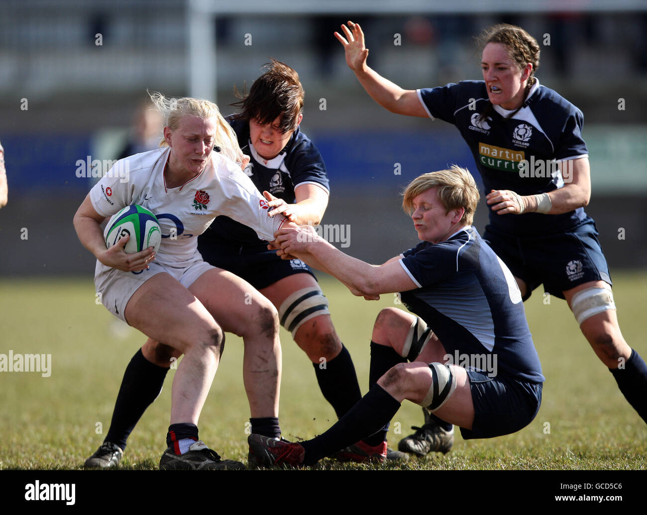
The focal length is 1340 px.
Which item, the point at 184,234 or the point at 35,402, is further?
the point at 35,402

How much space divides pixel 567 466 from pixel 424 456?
41.5 inches

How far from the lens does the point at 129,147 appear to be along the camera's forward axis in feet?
51.0

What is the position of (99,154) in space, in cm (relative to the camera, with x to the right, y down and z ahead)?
(-522, -239, 3130)

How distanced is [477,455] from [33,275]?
2748 cm

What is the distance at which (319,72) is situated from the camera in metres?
41.6

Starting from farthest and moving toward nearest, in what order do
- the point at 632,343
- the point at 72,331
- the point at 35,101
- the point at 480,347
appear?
the point at 35,101 → the point at 72,331 → the point at 632,343 → the point at 480,347

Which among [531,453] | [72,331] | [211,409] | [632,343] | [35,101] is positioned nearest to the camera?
[531,453]

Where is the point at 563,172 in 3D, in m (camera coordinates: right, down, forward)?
(1.35, -0.48, 7.55)

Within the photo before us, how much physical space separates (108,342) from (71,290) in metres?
11.5

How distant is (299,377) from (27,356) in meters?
3.30

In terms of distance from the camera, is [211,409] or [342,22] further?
[342,22]

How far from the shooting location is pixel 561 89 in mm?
39344

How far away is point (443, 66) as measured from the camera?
123ft

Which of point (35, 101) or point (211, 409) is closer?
point (211, 409)

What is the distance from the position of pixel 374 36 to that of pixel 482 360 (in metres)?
36.4

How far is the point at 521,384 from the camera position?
630 centimetres

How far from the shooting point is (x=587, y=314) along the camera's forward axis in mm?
7703

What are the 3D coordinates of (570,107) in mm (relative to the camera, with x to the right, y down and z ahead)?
(1394, -848, 7594)

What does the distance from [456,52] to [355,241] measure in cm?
3078

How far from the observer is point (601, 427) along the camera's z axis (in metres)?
9.02

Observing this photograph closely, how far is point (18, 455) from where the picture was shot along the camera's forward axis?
746cm

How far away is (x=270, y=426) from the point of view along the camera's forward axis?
6.76 m
